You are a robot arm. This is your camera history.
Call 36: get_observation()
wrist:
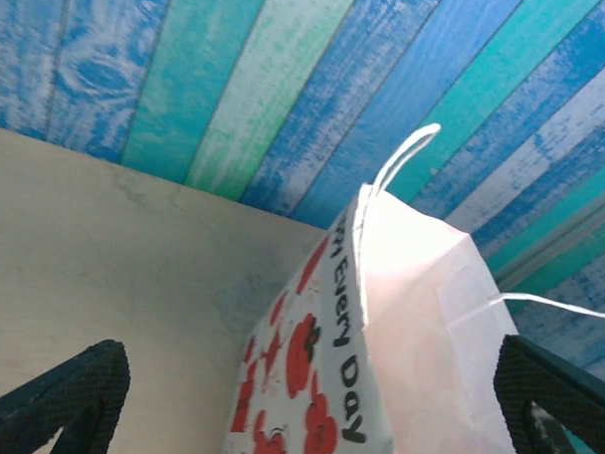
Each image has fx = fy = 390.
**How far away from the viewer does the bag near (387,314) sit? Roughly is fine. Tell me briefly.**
The depth is 39 centimeters.

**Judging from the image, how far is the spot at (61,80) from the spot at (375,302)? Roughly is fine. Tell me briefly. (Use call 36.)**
Just about 46 centimeters.

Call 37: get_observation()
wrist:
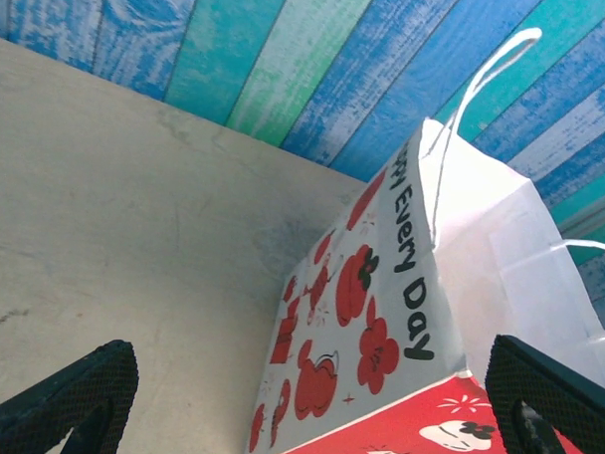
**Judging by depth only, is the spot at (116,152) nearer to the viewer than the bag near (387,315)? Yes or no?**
No.

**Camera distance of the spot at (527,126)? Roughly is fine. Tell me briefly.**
Roughly 63 centimeters.

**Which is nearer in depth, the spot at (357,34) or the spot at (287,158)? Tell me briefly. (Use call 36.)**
The spot at (357,34), I think.

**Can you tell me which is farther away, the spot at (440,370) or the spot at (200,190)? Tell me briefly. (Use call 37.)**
My answer is the spot at (200,190).

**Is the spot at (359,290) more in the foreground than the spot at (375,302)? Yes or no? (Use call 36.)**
Yes.

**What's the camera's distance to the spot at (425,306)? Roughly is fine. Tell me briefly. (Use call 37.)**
Estimated at 19 centimeters.

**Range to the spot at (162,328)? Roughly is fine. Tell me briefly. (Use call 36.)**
Estimated at 43 centimeters.

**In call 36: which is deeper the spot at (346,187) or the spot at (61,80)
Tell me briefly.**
The spot at (346,187) is further away.

